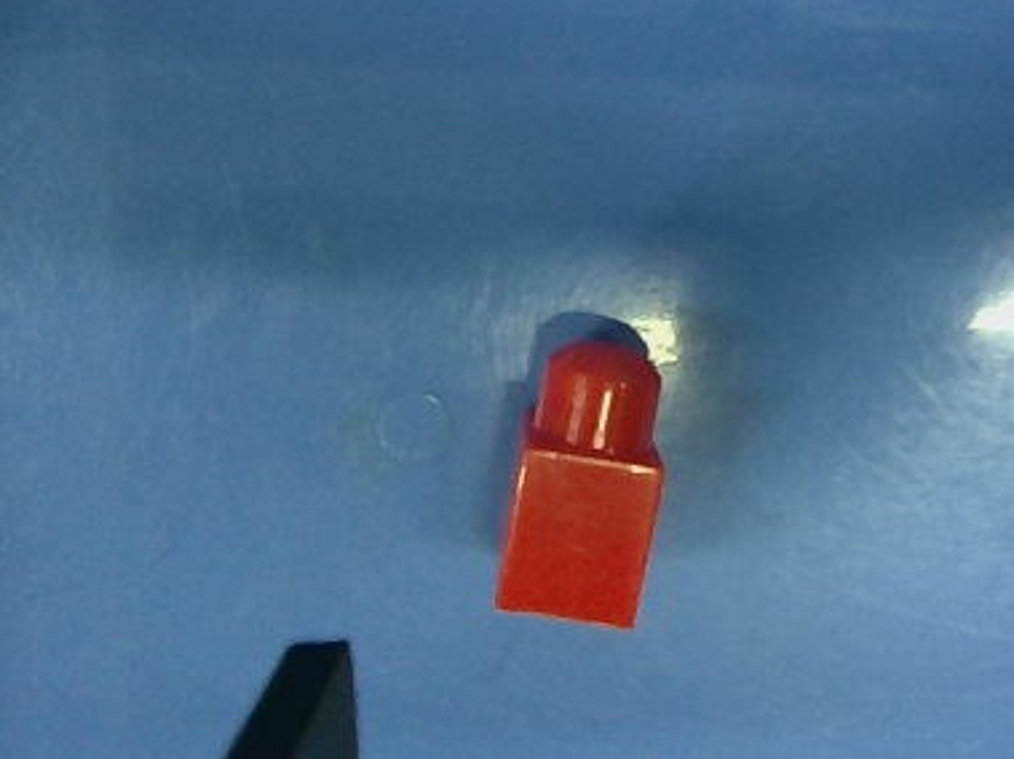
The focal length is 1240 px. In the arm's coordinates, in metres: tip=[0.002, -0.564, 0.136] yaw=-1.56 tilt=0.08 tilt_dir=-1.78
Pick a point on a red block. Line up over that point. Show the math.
Red block: pixel (587, 493)
Going straight down, the gripper lands at: (659, 408)
Gap right in the picture: about -0.016 m
Gap up in the picture: about -0.015 m
Picture right, in the arm's axes = (cos(yaw), sin(yaw)) = (cos(-1.56), sin(-1.56)) = (0.011, -1.000)
Picture up, in the arm's axes = (-sin(yaw), cos(yaw)) = (1.000, 0.011)
Move = gap right * picture right + gap up * picture up = -0.016 * (0.011, -1.000) + (-0.015) * (1.000, 0.011) = (-0.015, 0.016) m
New position = tip + move = (0.002, -0.564) + (-0.015, 0.016) = (-0.013, -0.548) m
Distance to move = sqrt((-0.015)^2 + 0.016^2) = 0.022 m
Lined up already (within 0.02 m)? 0.022 >= 0.02, so no
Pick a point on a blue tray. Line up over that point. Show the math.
Blue tray: pixel (223, 140)
Going straight down, the gripper lands at: (659, 408)
Gap right in the picture: about -0.095 m
Gap up in the picture: about 0.059 m
Picture right, in the arm's axes = (cos(yaw), sin(yaw)) = (cos(-1.56), sin(-1.56)) = (0.011, -1.000)
Picture up, in the arm's axes = (-sin(yaw), cos(yaw)) = (1.000, 0.011)
Move = gap right * picture right + gap up * picture up = -0.095 * (0.011, -1.000) + 0.059 * (1.000, 0.011) = (0.058, 0.096) m
New position = tip + move = (0.002, -0.564) + (0.058, 0.096) = (0.060, -0.468) m
Distance to move = sqrt(0.058^2 + 0.096^2) = 0.112 m
Lined up already (within 0.02 m)? 0.112 >= 0.02, so no
